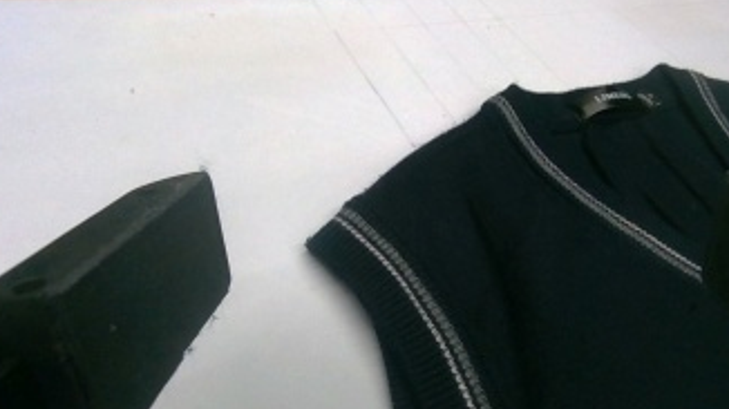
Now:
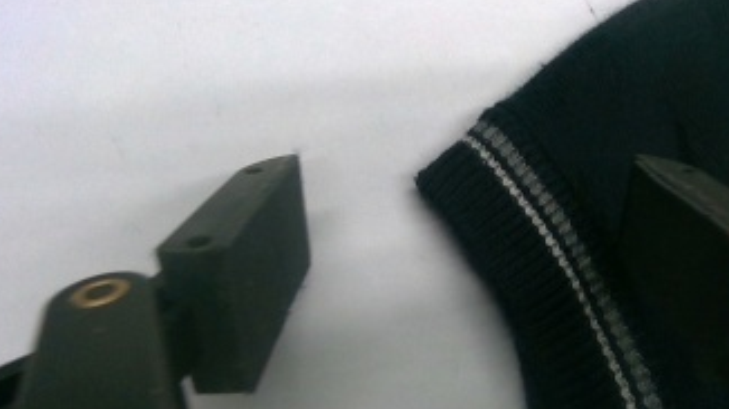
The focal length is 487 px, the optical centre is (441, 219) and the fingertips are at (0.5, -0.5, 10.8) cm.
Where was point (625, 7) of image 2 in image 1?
[430, 136]
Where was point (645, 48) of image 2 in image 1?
[444, 160]
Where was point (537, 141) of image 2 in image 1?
[385, 223]
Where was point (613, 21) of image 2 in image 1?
[422, 143]
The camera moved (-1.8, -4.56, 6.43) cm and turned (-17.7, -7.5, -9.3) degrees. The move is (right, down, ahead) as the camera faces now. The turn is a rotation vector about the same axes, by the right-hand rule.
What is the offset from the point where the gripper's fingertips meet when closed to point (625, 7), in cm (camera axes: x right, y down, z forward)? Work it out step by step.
In image 1: (430, 136)
Lens distortion: small
With the camera's turn undone = (430, 136) rotated by (17.7, 7.5, 9.3) degrees = (525, -29)
Parallax in x = 525 - 625 = -100 px
Pixels from centre = 525 - 441 = 84 px
Depth = (focal length * move right - pixels from centre * move ahead) / parallax = (487 * (-1.8) - 84 * 6.43) / (-100) = (-876.6 - 540.12) / (-100) = -1416.72 / (-100) = 14.2 cm
Right of the camera = (x - centre x) * depth / focal length = (625 - 441) * 14.2 / 487 = 5.4 cm
Down from the camera = (y - centre y) * depth / focal length = (7 - 219) * 14.2 / 487 = -6.2 cm
From the fingertips = (right, down, depth) - fingertips = (5.4, -6.2, 14.2) - (0.5, -0.5, 10.8) = (4.9, -5.7, 3.4) cm
Between the fingers? no
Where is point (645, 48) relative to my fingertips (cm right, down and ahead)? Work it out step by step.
In image 1: (444, 160)
Lens distortion: small
With the camera's turn undone = (444, 160) rotated by (17.7, 7.5, 9.3) degrees = (535, 2)
Parallax in x = 535 - 645 = -110 px
Pixels from centre = 535 - 441 = 94 px
Depth = (focal length * move right - pixels from centre * move ahead) / parallax = (487 * (-1.8) - 94 * 6.43) / (-110) = (-876.6 - 604.42) / (-110) = -1481.02 / (-110) = 13.5 cm
Right of the camera = (x - centre x) * depth / focal length = (645 - 441) * 13.5 / 487 = 5.7 cm
Down from the camera = (y - centre y) * depth / focal length = (48 - 219) * 13.5 / 487 = -4.7 cm
From the fingertips = (right, down, depth) - fingertips = (5.7, -4.7, 13.5) - (0.5, -0.5, 10.8) = (5.2, -4.2, 2.7) cm
Between the fingers? no
